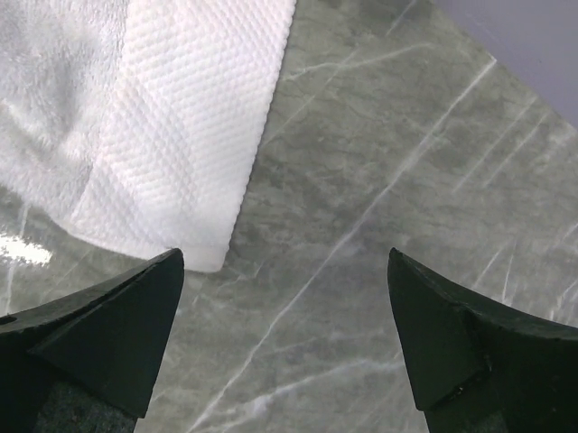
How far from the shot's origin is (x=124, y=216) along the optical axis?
17.9cm

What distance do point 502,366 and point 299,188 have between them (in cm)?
15.2

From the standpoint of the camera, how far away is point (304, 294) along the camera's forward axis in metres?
0.223

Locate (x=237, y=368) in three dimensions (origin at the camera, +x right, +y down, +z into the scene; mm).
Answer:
(-37, 95, 219)

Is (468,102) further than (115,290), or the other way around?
(468,102)

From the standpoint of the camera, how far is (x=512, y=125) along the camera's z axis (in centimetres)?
24.5

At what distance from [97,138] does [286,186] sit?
0.320ft

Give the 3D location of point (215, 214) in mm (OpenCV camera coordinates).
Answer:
(-43, 0, 190)

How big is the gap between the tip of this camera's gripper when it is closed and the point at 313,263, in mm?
74

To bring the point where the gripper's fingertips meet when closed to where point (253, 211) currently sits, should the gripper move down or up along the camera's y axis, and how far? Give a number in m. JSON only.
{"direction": "up", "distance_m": 0.020}

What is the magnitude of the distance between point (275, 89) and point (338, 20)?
2.05 inches

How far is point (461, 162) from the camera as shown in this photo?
0.782 ft

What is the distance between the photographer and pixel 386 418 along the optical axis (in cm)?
26.8

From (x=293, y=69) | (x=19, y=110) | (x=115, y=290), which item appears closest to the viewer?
(x=115, y=290)

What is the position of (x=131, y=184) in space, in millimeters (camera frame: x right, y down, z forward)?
(-82, -15, 175)

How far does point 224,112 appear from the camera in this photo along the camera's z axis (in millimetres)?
179

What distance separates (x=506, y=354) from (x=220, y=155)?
0.505 ft

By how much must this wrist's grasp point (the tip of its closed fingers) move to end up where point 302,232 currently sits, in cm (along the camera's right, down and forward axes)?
(0.9, -0.8, 6.4)

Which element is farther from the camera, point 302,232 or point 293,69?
point 302,232

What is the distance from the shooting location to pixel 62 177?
0.537 feet

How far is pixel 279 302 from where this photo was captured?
0.717 ft

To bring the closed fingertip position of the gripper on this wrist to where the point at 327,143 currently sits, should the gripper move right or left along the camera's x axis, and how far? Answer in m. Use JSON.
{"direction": "right", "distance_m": 0.023}

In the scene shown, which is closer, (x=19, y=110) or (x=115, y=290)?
(x=115, y=290)

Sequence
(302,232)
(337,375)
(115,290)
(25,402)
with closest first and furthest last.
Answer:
(25,402)
(115,290)
(302,232)
(337,375)

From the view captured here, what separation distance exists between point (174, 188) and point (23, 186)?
6.6 cm

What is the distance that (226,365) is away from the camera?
0.216 m

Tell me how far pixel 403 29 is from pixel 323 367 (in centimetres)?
21.9
